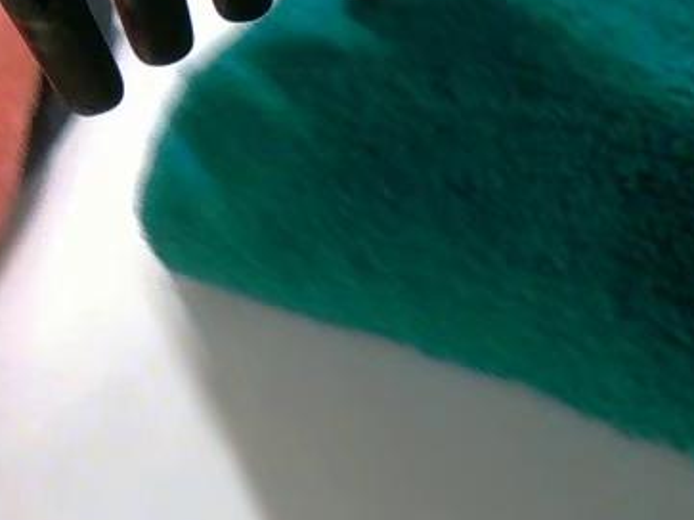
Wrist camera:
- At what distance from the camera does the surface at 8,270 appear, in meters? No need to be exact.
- 0.25 meters.
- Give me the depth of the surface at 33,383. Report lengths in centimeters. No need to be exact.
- 20 centimeters.
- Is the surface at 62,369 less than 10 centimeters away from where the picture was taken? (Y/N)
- N.
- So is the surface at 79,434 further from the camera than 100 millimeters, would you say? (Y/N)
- Y.
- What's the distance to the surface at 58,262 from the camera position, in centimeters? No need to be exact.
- 24 centimeters.
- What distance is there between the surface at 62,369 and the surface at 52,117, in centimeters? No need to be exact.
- 17 centimeters.
